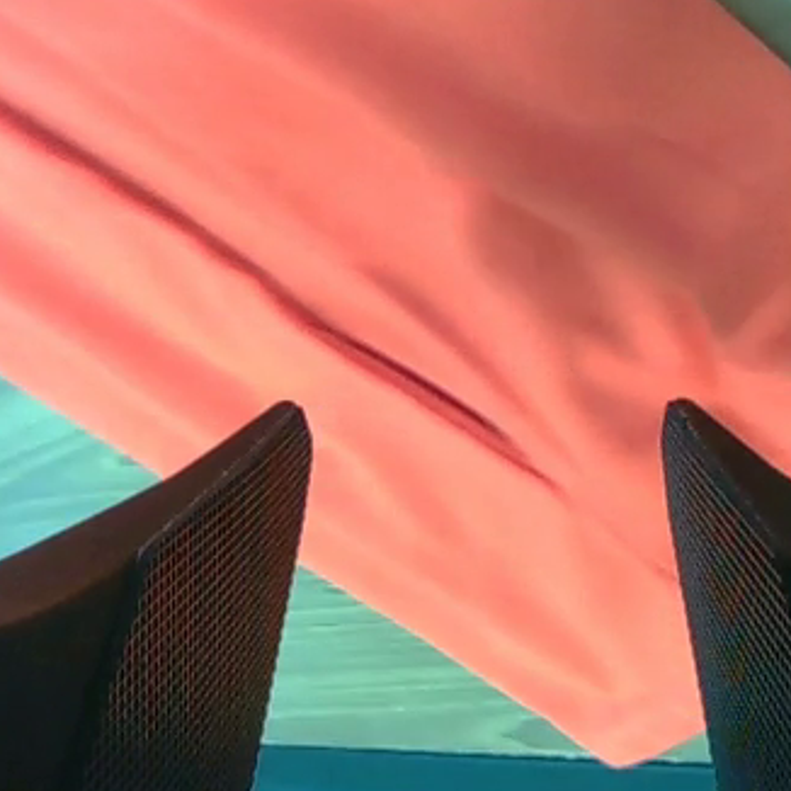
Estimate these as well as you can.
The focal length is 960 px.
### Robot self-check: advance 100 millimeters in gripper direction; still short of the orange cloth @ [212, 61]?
No

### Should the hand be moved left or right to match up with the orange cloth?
Left

